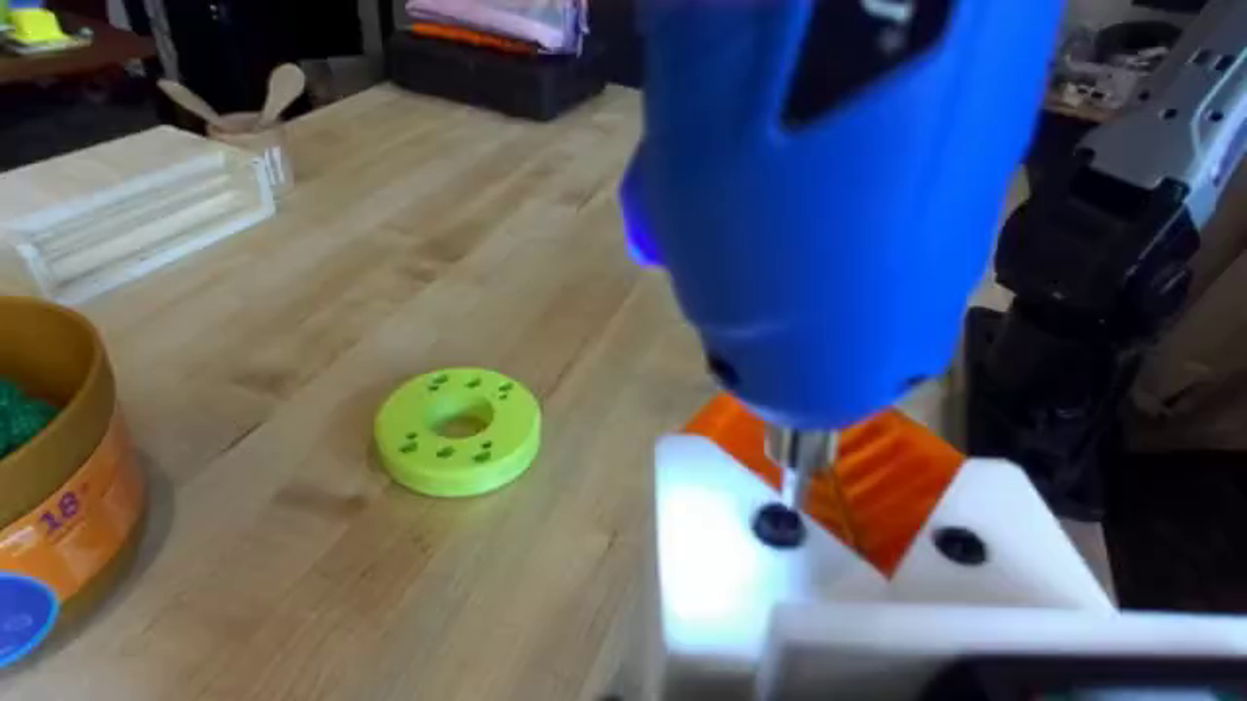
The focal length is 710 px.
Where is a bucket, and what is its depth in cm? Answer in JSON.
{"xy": [61, 487], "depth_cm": 26.1}
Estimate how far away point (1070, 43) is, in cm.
206.4
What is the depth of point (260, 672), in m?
0.289
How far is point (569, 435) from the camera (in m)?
0.416
